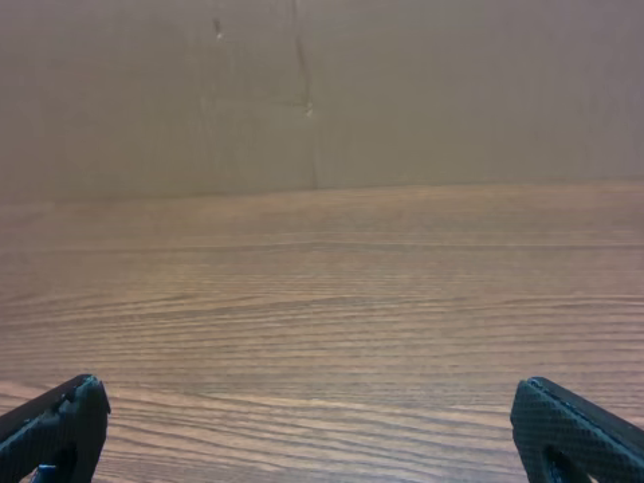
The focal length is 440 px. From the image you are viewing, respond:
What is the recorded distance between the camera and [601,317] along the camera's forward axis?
1.164ft

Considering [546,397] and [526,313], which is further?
[526,313]

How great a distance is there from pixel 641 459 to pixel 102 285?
49.7 centimetres

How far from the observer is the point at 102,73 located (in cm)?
58.1

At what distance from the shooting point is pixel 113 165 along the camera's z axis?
65.5cm

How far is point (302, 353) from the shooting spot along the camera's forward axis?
353mm

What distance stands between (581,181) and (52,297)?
0.652 metres

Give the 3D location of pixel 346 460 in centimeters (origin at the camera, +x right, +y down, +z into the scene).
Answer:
(1.5, 13.6, 26.9)

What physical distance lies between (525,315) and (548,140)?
0.298 meters

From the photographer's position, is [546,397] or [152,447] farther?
[152,447]

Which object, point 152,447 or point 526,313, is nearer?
point 152,447

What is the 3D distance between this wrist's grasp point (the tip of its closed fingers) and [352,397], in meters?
0.230

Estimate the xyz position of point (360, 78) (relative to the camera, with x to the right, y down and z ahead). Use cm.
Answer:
(4.8, -20.5, 54.8)

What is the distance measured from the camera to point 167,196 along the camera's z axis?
673 mm

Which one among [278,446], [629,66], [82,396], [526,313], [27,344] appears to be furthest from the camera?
[629,66]

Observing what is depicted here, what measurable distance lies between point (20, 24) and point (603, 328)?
0.745 m

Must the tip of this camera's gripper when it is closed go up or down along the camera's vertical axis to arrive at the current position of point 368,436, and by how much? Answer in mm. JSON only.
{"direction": "down", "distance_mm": 92}

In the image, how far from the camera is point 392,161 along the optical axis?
0.600 m

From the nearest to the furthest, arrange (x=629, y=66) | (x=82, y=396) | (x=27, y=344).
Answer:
1. (x=82, y=396)
2. (x=27, y=344)
3. (x=629, y=66)

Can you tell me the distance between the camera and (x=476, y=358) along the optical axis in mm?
331

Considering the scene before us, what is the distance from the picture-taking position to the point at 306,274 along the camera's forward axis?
1.473ft

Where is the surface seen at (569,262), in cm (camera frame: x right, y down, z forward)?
(23.8, 2.0, 42.4)

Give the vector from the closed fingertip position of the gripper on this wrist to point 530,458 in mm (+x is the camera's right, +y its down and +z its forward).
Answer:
(46, 10, -5)

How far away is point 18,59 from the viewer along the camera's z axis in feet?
1.917

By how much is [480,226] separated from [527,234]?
0.049 m

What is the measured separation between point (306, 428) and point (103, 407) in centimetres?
21.9

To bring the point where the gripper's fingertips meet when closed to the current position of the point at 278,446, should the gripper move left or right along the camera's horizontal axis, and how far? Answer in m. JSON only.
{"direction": "left", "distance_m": 0.025}
